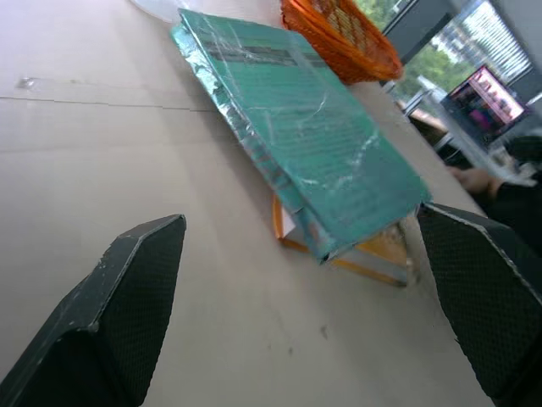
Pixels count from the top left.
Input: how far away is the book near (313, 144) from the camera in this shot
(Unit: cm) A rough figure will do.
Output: 27
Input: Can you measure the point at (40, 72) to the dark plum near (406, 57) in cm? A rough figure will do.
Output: Dark plum not found.
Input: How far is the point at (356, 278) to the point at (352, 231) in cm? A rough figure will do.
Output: 7
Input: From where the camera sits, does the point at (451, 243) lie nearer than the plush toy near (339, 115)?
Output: Plush toy not visible.
